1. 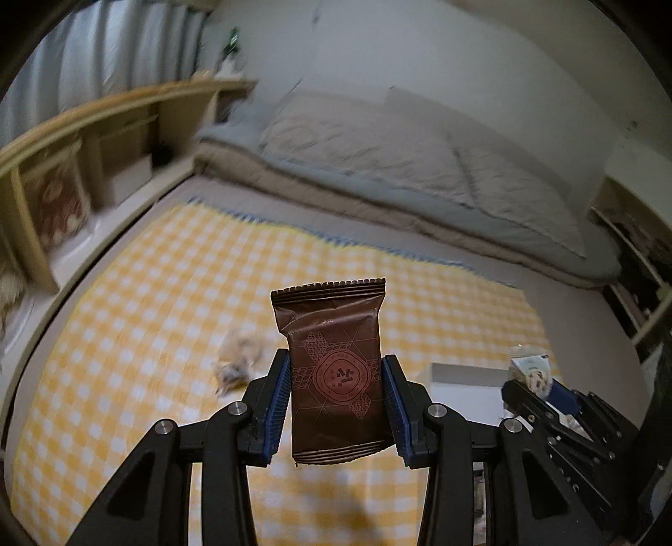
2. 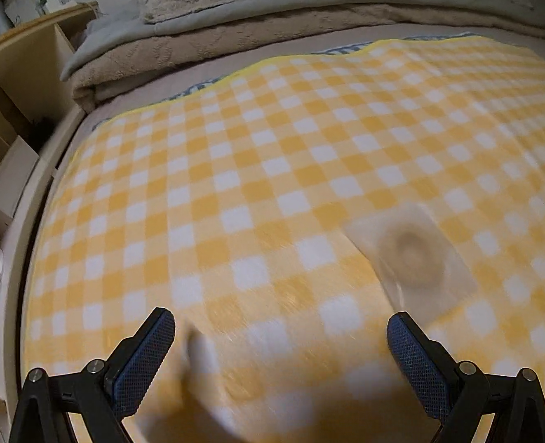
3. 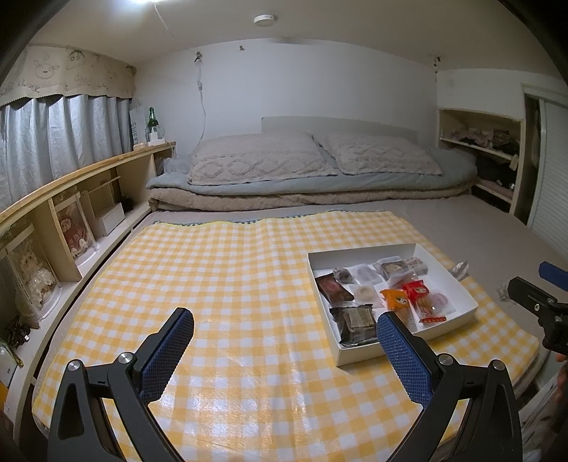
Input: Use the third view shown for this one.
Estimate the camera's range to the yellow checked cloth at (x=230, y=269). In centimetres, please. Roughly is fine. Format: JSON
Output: {"answer_cm": 56}
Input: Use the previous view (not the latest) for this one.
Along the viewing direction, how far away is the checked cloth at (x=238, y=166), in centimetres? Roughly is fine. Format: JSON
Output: {"answer_cm": 19}
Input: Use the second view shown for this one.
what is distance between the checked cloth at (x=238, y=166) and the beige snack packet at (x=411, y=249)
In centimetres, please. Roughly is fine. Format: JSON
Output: {"answer_cm": 13}
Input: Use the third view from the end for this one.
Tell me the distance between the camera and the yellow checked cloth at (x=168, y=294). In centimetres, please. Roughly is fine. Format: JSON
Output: {"answer_cm": 36}
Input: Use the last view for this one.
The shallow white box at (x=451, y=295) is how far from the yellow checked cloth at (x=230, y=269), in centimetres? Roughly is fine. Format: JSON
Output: {"answer_cm": 56}
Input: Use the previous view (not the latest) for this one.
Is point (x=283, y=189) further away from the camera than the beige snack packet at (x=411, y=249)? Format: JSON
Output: {"answer": true}
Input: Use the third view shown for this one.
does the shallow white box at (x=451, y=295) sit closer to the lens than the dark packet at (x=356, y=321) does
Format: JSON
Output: {"answer": false}
